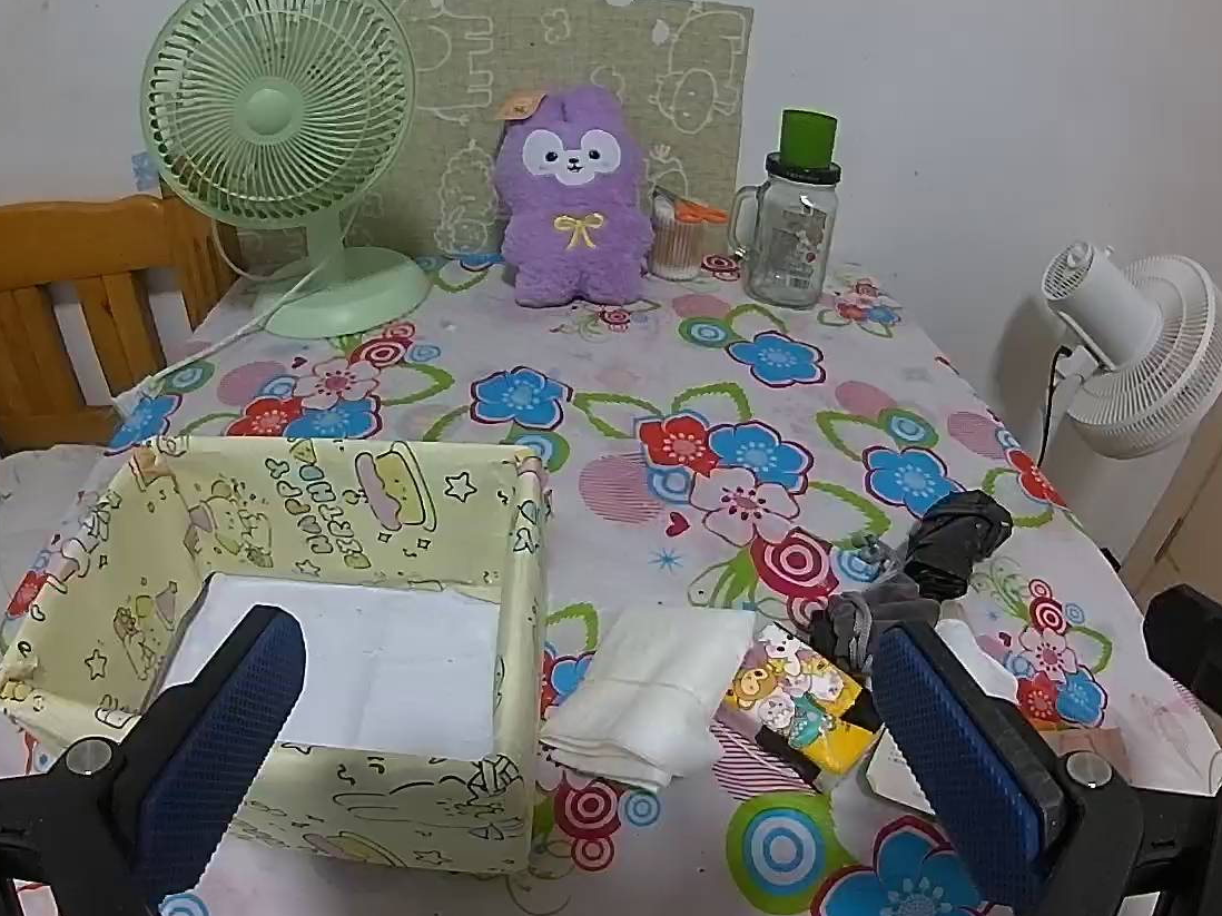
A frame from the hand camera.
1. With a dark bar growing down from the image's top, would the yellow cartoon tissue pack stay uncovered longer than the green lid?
yes
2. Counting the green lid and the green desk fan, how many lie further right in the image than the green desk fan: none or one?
one
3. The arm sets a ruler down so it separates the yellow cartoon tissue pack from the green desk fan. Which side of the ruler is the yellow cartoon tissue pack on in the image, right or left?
right
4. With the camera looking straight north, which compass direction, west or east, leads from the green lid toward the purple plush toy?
west
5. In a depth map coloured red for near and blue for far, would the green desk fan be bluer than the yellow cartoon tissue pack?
yes
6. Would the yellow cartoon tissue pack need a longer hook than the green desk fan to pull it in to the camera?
no
